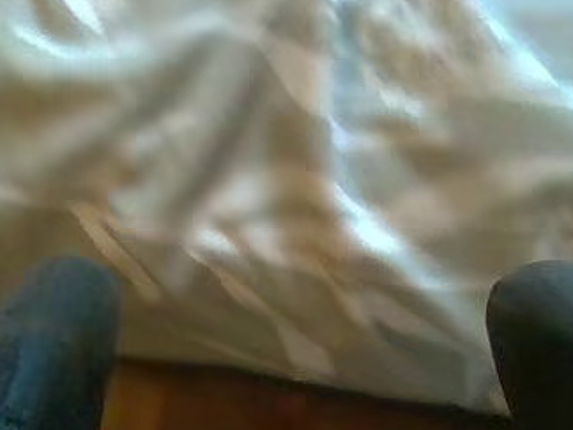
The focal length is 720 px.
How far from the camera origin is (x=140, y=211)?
0.268 m

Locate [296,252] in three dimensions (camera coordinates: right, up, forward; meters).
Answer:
(0.003, -0.014, 0.267)

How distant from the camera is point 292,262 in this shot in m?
0.268

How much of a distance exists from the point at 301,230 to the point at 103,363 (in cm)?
18.0

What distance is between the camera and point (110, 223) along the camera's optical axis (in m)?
0.270

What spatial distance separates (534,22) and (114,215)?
0.171 meters

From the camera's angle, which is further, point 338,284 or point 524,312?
point 338,284

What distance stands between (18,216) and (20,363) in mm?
221

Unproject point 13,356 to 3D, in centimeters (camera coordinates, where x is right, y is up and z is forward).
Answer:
(-2.7, -1.4, 6.8)

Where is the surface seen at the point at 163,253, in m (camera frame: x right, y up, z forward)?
(-0.048, -0.015, 0.272)

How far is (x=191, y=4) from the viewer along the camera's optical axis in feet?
0.872

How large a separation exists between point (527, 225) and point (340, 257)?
0.220 feet

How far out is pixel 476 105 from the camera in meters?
0.260

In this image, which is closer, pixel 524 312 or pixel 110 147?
pixel 524 312

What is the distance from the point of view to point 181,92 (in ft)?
0.862

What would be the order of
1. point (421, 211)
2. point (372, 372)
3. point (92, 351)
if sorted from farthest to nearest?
1. point (372, 372)
2. point (421, 211)
3. point (92, 351)

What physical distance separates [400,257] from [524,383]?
16.8cm

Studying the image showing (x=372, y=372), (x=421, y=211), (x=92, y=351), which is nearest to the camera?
(x=92, y=351)

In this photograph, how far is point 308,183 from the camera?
26.3 centimetres

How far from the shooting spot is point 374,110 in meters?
0.262

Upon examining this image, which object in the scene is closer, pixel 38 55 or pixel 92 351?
pixel 92 351

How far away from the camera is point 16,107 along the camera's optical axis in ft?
0.871
